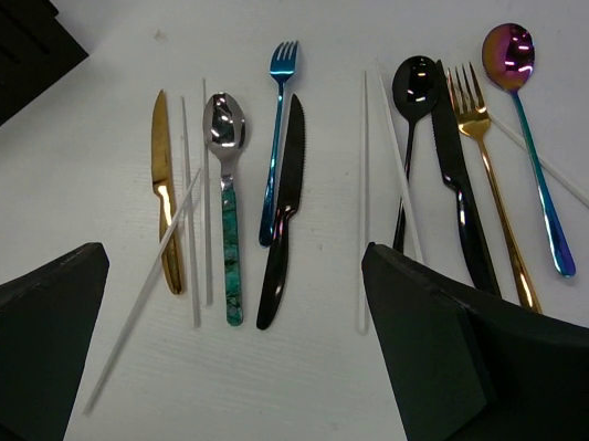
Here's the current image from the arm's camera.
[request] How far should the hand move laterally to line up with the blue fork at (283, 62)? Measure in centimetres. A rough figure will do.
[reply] right by 5cm
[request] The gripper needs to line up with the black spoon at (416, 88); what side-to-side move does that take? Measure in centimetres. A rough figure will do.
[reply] right by 15cm
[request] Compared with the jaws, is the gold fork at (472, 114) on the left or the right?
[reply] right
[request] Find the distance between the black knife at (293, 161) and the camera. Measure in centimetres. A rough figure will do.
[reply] 39cm
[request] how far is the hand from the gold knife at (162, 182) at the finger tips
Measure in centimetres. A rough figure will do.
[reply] 28cm
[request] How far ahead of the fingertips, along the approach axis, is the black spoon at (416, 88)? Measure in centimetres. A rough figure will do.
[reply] 22cm
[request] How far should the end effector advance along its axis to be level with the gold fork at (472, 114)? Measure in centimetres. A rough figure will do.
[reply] 20cm
